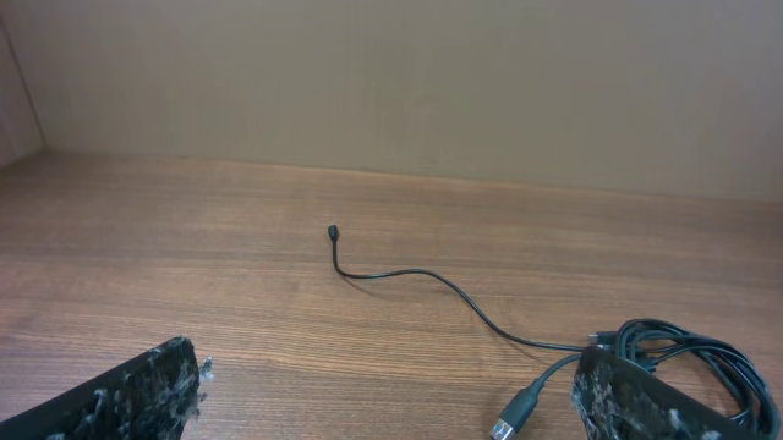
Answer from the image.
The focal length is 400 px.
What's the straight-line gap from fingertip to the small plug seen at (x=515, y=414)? 20.2 centimeters
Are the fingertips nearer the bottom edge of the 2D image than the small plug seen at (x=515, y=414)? no
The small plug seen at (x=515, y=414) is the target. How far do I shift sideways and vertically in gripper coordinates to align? right by 8.1 centimeters and down by 15.3 centimeters
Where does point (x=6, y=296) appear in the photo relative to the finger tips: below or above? above
